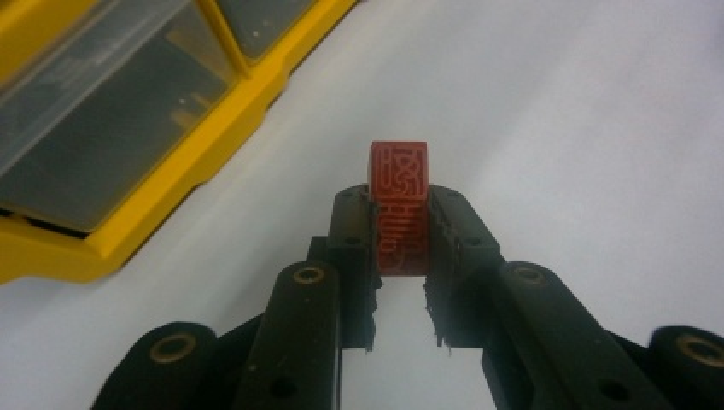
point [566, 161] camera range ... 210mm.
pixel of the small red block ... [398, 209]
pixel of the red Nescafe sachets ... Not in view.
